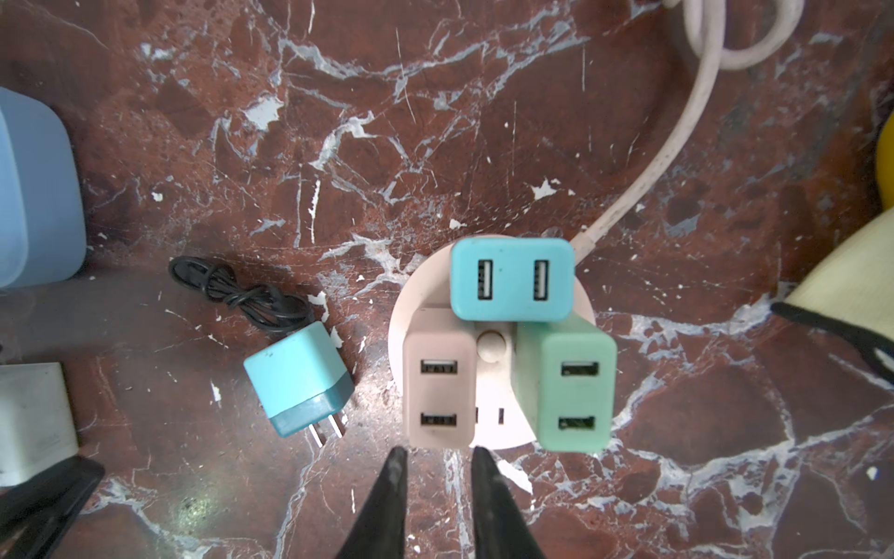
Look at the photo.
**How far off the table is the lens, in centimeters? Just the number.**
17.8

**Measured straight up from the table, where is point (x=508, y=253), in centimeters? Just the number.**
7.4

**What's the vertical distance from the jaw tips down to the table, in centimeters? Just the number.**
9.0

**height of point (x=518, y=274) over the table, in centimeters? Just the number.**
7.4

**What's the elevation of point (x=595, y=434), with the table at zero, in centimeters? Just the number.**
7.4

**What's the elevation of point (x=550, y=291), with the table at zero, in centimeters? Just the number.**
7.4

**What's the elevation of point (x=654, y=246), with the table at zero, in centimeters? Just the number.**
0.0

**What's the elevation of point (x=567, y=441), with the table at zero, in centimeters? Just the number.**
7.4

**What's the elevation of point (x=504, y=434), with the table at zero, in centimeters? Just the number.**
2.9

